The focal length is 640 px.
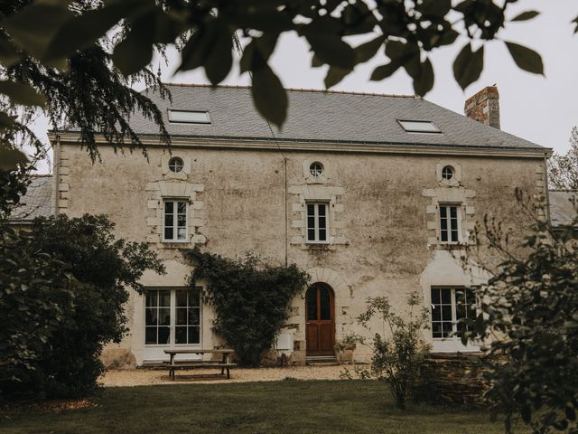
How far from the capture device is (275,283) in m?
15.6

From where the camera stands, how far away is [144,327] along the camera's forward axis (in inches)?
592

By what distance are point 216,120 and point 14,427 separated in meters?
10.9

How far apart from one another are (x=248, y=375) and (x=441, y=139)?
8.47m

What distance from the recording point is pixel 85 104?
6.15 meters

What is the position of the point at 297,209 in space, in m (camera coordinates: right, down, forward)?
(0.22, -0.19, 16.27)

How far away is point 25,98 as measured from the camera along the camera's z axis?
1.05 metres

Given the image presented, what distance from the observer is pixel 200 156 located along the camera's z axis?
52.6 ft

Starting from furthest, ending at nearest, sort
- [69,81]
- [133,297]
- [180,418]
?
1. [133,297]
2. [180,418]
3. [69,81]

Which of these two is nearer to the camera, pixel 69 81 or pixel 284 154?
pixel 69 81

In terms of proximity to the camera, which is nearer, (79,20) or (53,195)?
(79,20)

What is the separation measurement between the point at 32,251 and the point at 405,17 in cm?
660

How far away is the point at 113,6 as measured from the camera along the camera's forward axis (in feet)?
2.66

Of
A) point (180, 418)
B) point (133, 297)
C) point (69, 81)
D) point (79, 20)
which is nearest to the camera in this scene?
point (79, 20)

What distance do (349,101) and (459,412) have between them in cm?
1279

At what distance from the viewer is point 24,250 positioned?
567cm

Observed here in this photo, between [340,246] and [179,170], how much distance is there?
4.45m

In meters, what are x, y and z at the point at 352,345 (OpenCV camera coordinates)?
(1.54, 3.12, 15.63)

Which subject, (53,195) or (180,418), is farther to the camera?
(53,195)

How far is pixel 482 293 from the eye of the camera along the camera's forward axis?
3.78 metres

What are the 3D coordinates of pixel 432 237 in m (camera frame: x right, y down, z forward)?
(3.74, 0.53, 16.83)

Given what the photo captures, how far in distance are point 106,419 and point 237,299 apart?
7205mm

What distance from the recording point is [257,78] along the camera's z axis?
3.02 ft
